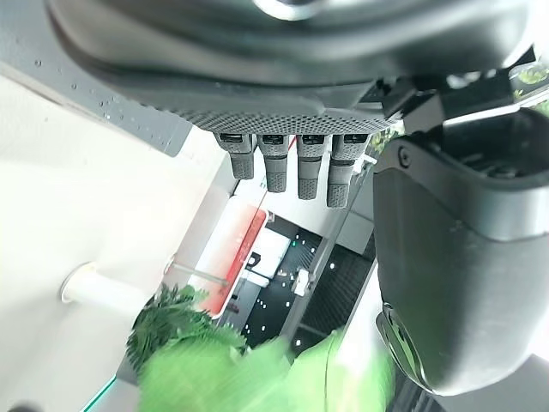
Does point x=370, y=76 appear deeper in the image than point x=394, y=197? no
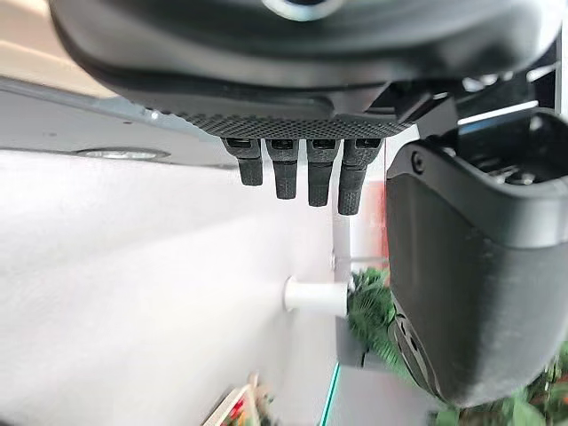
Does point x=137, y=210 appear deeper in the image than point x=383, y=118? yes
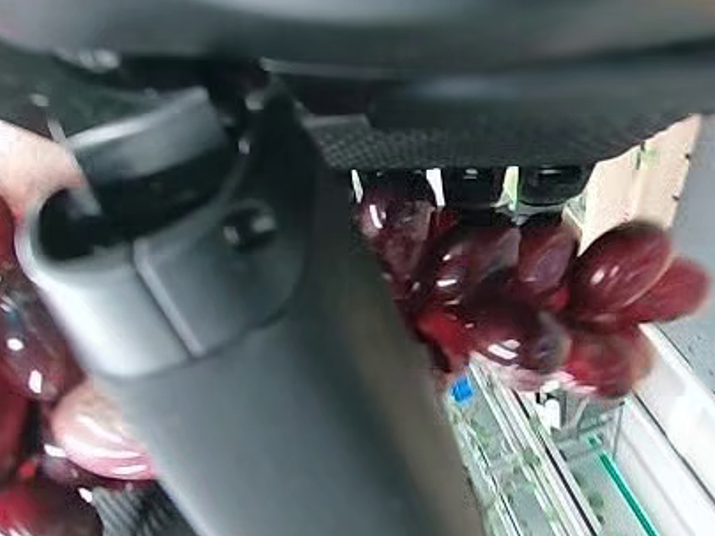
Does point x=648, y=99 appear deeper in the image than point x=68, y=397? no
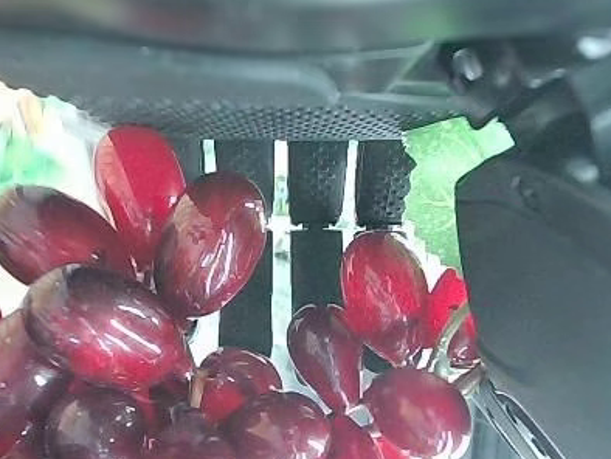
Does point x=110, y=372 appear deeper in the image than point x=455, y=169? no
